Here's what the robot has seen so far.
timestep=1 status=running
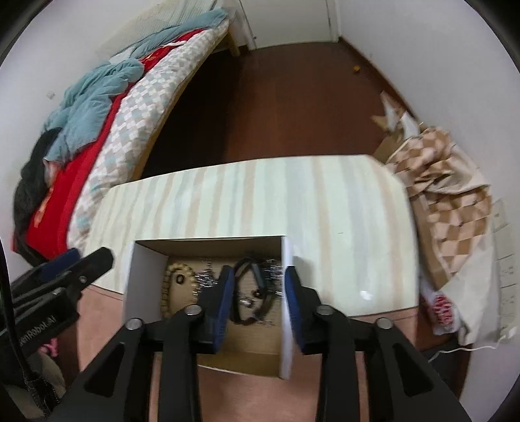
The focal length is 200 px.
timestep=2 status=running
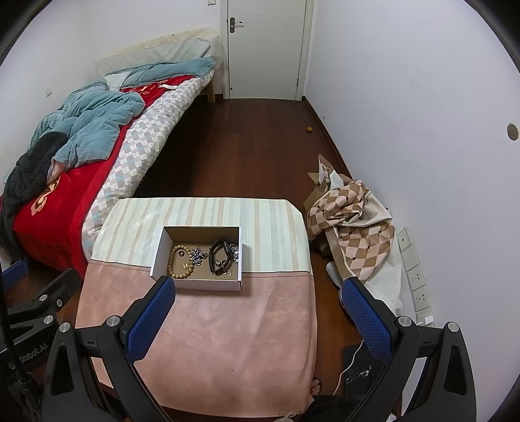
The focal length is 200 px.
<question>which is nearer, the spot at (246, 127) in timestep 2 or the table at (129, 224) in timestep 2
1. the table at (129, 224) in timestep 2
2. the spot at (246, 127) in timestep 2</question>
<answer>1. the table at (129, 224) in timestep 2</answer>
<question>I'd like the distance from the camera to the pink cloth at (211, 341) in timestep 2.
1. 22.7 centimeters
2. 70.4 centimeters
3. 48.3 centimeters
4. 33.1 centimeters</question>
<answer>4. 33.1 centimeters</answer>
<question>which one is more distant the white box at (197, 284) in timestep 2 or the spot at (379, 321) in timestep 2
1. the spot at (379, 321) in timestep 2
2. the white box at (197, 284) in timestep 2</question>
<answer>2. the white box at (197, 284) in timestep 2</answer>
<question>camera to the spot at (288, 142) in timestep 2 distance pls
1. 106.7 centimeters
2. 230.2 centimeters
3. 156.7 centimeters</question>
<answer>3. 156.7 centimeters</answer>
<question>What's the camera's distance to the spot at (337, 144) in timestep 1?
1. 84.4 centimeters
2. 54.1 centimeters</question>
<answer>1. 84.4 centimeters</answer>
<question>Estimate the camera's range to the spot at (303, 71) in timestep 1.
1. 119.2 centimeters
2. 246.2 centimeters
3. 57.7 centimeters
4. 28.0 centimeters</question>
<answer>1. 119.2 centimeters</answer>
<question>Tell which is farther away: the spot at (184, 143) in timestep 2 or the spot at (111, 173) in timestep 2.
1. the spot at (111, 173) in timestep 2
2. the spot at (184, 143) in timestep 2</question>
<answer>2. the spot at (184, 143) in timestep 2</answer>
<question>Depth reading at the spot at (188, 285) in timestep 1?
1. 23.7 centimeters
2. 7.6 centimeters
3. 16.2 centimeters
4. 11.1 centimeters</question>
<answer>1. 23.7 centimeters</answer>
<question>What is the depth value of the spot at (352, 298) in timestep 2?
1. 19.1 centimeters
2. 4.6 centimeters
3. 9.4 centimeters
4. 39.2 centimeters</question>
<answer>3. 9.4 centimeters</answer>
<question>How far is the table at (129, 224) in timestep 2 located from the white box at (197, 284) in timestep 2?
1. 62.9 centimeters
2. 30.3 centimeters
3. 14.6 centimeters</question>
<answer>2. 30.3 centimeters</answer>
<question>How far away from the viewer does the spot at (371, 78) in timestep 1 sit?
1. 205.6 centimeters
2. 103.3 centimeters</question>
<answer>2. 103.3 centimeters</answer>
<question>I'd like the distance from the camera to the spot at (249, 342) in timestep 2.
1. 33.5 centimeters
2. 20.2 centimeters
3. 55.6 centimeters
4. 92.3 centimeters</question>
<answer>1. 33.5 centimeters</answer>
